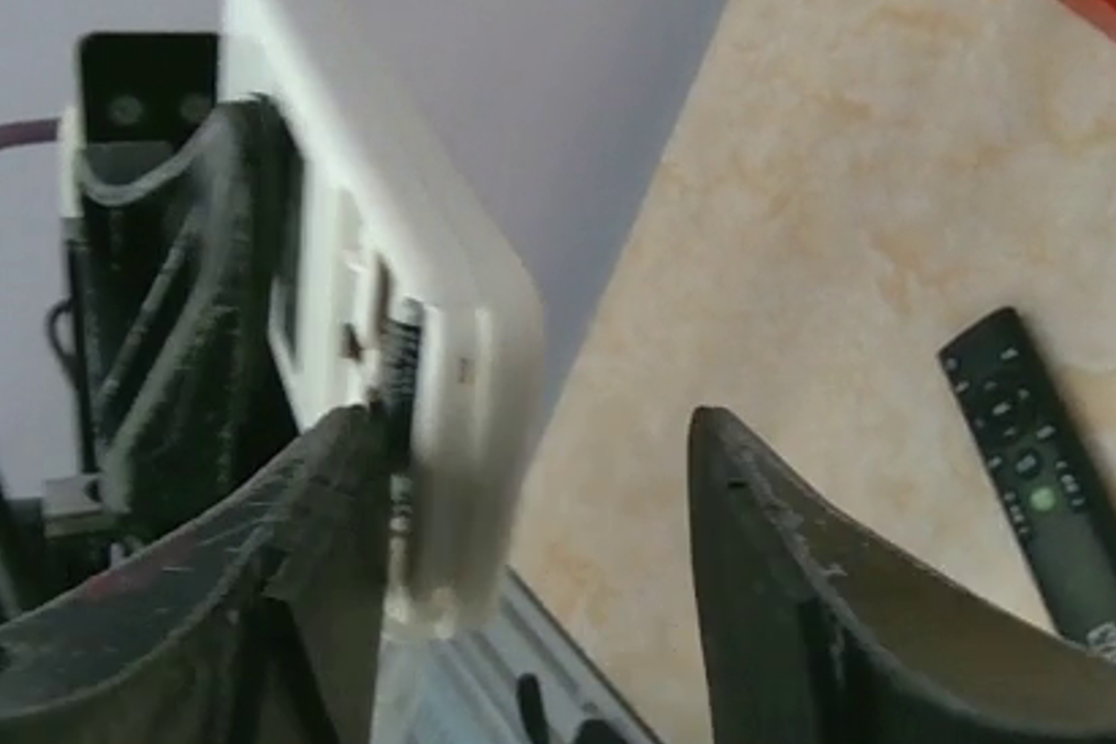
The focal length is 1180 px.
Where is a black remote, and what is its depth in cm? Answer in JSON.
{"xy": [1103, 601], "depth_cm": 40.9}
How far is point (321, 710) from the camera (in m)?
0.095
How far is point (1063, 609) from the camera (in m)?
0.420
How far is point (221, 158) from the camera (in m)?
0.176
